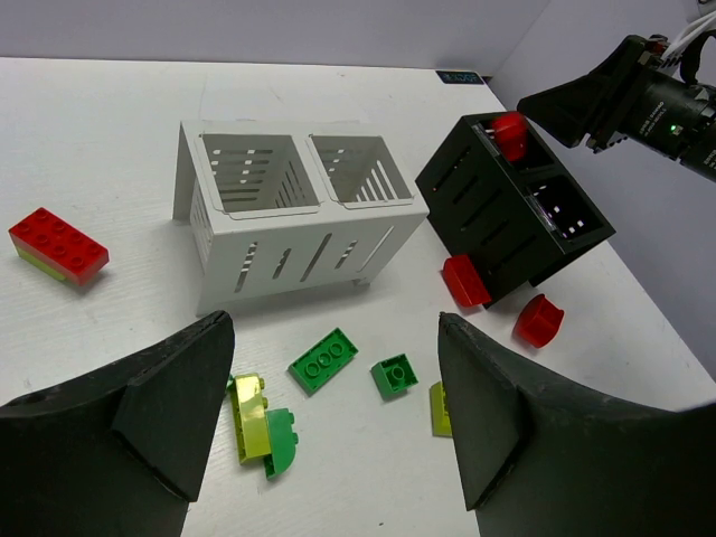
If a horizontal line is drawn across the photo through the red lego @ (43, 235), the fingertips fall below it.
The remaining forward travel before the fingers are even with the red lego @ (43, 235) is 0.15 m.
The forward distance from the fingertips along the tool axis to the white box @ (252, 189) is 0.24 m.
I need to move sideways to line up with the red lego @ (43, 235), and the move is 0.24 m to the left.
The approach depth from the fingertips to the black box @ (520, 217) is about 0.26 m.
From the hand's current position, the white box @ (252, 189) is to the left.
